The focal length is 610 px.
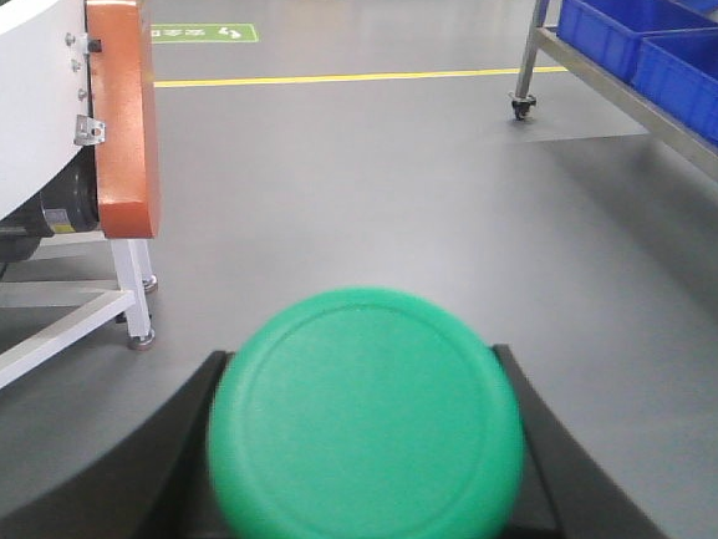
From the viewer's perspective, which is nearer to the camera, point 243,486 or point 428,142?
point 243,486

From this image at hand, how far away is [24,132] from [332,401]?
0.90m

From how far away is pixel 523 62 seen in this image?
238.8 centimetres

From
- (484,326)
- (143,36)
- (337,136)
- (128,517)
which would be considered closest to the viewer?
(128,517)

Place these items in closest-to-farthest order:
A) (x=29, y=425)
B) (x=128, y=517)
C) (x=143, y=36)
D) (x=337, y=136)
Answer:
(x=128, y=517) → (x=143, y=36) → (x=29, y=425) → (x=337, y=136)

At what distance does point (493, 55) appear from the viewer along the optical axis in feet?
10.22

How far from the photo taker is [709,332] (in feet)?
5.35

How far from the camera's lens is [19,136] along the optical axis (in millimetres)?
824

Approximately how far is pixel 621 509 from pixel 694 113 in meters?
1.85

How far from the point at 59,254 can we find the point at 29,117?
0.90 metres

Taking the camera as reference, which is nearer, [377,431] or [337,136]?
[377,431]

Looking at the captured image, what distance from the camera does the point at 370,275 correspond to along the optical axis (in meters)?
1.71

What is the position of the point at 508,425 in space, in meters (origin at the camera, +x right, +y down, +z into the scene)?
(0.020, 0.021, 0.085)

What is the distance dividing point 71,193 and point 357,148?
4.462 ft

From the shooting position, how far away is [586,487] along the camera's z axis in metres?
0.08

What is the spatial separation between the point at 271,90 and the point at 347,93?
1.070ft

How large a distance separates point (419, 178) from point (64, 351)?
1235 millimetres

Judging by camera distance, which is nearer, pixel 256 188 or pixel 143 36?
pixel 143 36

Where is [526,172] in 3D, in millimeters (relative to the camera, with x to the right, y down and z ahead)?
(607, -351, 2210)

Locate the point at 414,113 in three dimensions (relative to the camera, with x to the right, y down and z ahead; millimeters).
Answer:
(232, -645, 2519)

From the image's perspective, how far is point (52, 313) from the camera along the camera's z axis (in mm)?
1507

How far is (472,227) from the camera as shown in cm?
192.8

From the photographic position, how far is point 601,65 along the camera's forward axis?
2.00m
